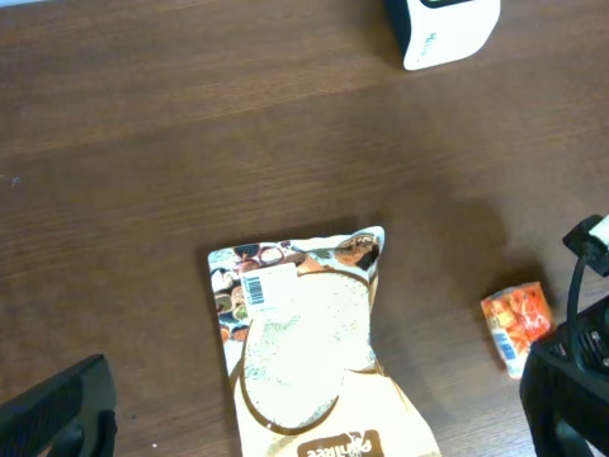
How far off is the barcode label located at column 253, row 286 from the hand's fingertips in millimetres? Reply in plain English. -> Distance is 269mm.
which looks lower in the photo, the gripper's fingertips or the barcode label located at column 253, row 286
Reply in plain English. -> In the photo, the gripper's fingertips appear lower than the barcode label located at column 253, row 286.
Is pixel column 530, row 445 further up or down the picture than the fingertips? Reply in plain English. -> Pixel column 530, row 445 is further down in the picture.
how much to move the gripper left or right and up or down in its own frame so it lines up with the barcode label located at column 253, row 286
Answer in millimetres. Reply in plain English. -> Shift 59mm to the left and 129mm down.
